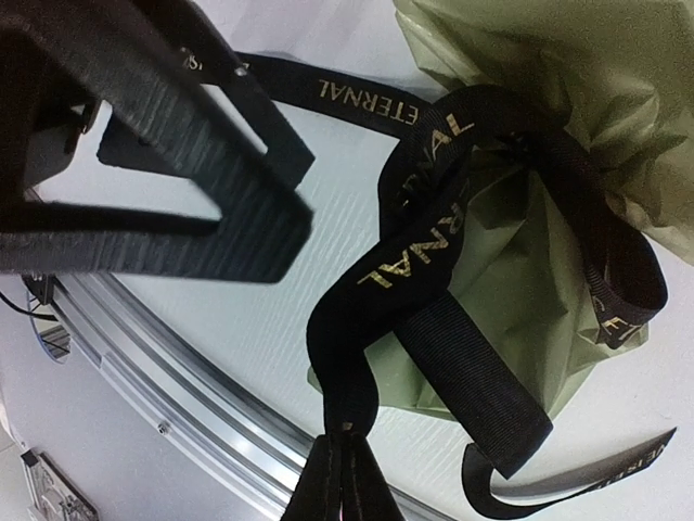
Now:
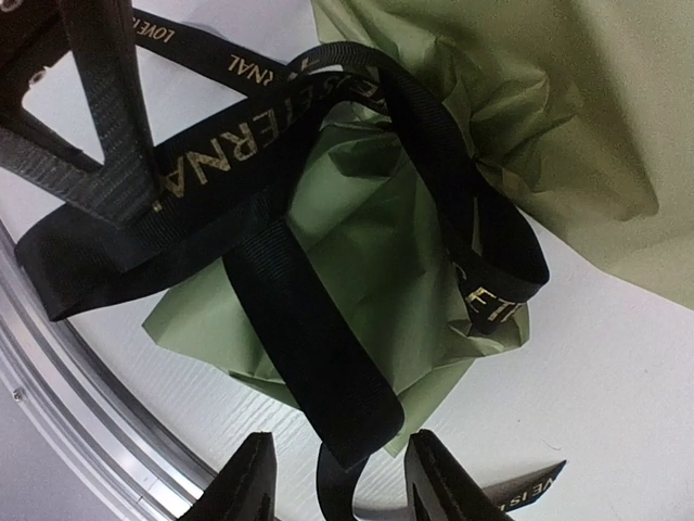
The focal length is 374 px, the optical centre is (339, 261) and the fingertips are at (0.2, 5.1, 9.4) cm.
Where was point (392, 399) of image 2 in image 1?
[544, 421]
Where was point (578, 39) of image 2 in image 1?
[687, 54]
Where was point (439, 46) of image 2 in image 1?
[543, 59]
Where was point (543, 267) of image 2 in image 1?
[665, 294]
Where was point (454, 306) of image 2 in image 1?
[585, 319]
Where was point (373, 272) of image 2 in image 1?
[515, 305]
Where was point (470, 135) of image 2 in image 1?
[591, 158]
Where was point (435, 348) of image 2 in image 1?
[570, 359]
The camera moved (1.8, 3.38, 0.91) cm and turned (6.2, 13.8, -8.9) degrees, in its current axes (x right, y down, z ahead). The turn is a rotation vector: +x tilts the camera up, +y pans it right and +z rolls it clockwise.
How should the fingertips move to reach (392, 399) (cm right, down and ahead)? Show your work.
Same point in image 1: (544, 421)
Lens distortion: too large to triangulate
Depth by eye ~ 10.5 cm
Right of the camera ~ 1.6 cm
Down from the camera ~ 4.1 cm
Offset = (right, down, depth) - fingertips = (1.6, 4.1, 10.5) - (0.2, 5.1, 9.4) = (1.4, -1.0, 1.1) cm
Between the fingers? maybe
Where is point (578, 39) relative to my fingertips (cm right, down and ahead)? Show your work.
Same point in image 1: (687, 54)
Lens distortion: too large to triangulate
Depth by eye ~ 8.2 cm
Right of the camera ~ 7.2 cm
Down from the camera ~ -6.6 cm
Offset = (right, down, depth) - fingertips = (7.2, -6.6, 8.2) - (0.2, 5.1, 9.4) = (7.0, -11.7, -1.2) cm
Between the fingers? no
